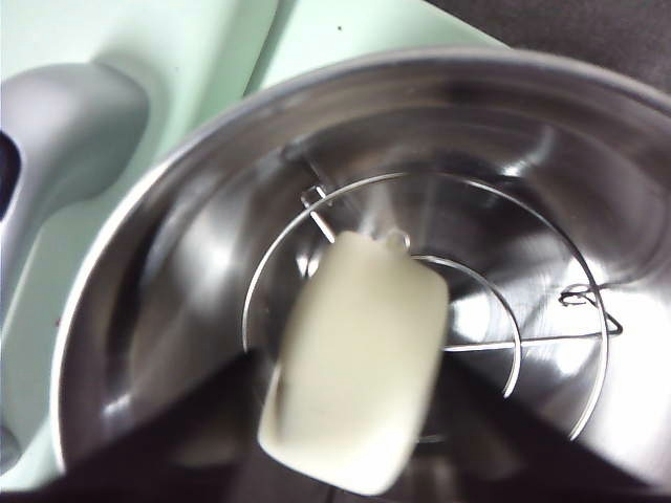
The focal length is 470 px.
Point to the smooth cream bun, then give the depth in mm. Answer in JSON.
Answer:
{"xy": [356, 346], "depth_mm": 99}

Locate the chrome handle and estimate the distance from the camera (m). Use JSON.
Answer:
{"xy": [63, 136], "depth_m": 0.109}

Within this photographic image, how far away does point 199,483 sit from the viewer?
86 millimetres

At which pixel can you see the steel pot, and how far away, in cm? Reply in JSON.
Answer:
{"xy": [157, 231], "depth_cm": 10.2}

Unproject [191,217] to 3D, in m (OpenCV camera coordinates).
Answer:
(-0.035, -0.007, 0.108)

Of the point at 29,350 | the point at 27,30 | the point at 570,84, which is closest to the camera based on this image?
the point at 570,84

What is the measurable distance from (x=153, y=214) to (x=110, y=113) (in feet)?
0.14

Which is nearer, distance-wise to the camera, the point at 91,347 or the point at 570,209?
the point at 91,347

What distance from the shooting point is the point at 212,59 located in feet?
0.42

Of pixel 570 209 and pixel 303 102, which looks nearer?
pixel 303 102

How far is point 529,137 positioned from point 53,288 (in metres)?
0.14

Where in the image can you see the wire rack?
[524, 314]

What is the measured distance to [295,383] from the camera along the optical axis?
98 mm

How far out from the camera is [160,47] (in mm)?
129

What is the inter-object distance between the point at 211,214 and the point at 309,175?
0.03 meters

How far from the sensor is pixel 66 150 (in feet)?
0.36

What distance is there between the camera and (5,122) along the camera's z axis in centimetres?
10.1

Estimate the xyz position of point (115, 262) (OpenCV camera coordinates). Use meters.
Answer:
(-0.046, 0.003, 0.096)

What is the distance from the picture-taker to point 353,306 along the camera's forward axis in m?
0.10

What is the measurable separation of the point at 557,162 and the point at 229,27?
92 mm

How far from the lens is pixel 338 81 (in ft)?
0.28
